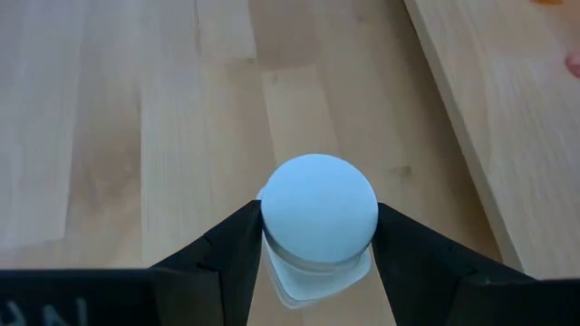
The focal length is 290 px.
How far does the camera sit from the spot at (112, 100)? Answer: Roughly 8.8 inches.
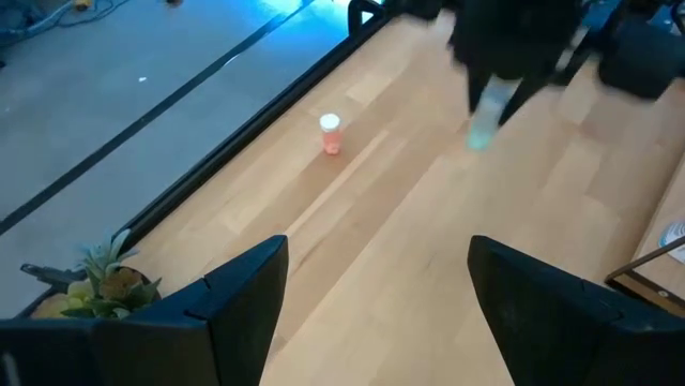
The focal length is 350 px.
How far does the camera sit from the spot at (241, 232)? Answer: Roughly 17.8 inches.
